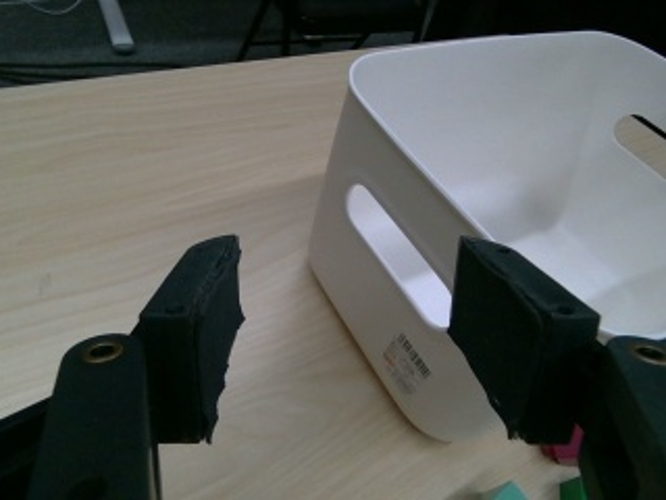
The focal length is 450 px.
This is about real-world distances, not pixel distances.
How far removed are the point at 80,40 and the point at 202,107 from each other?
4.814 ft

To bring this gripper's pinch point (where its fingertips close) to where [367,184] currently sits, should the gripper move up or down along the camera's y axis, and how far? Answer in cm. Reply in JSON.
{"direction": "up", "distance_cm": 3.9}

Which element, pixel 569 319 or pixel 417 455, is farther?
pixel 417 455

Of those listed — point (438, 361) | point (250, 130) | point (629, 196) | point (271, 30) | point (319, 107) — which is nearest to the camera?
point (438, 361)

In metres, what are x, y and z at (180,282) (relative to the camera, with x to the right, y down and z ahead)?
(-0.027, 0.006, 0.079)

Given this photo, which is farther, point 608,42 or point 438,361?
point 608,42

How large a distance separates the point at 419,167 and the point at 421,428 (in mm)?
152

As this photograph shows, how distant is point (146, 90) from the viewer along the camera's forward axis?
413 mm

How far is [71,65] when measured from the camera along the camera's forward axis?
1.423m

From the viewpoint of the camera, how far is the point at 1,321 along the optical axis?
25.0cm

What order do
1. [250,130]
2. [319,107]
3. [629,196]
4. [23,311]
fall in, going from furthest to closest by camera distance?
[319,107]
[250,130]
[629,196]
[23,311]

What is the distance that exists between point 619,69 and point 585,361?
0.351 m

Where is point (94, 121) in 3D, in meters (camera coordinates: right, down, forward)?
(-0.202, -0.108, 0.371)

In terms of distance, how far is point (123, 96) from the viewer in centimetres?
40.0

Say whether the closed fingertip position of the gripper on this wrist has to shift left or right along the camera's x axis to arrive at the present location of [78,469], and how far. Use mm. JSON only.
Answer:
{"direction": "left", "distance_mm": 31}

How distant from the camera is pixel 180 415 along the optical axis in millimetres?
75

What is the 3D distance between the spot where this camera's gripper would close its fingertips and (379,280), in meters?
0.125

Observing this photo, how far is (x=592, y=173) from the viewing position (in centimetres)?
37.8

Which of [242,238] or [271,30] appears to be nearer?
[242,238]

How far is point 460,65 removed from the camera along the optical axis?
0.920 ft

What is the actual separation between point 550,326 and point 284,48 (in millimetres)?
1223

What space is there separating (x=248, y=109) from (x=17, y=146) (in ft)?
0.641

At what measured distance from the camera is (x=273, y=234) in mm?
338

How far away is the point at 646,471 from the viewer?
54 mm

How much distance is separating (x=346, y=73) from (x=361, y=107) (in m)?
0.333

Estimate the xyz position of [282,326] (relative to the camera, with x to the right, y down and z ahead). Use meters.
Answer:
(-0.033, 0.049, 0.292)

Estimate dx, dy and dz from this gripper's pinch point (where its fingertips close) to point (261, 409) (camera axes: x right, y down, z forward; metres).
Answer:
(-0.045, 0.083, 0.141)
